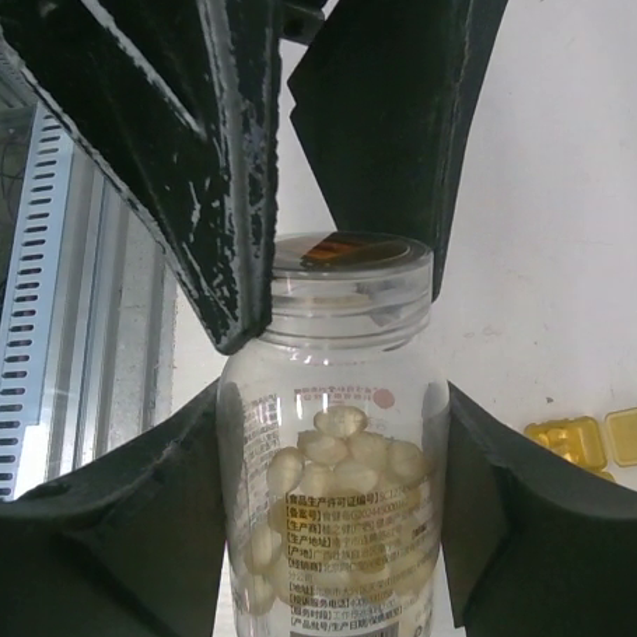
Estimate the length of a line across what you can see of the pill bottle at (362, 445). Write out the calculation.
Actual size ≈ 4.7 cm
Opposite edges: (219, 445), (445, 445)
Size in pixels = 445 - 219 = 226 px
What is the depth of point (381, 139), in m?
0.124
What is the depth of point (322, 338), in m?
0.098
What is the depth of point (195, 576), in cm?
10.0
